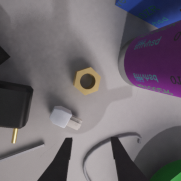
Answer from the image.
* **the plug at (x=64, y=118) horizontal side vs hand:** left
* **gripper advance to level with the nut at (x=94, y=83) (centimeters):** 4.0
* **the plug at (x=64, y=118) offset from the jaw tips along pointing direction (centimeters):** 1.6
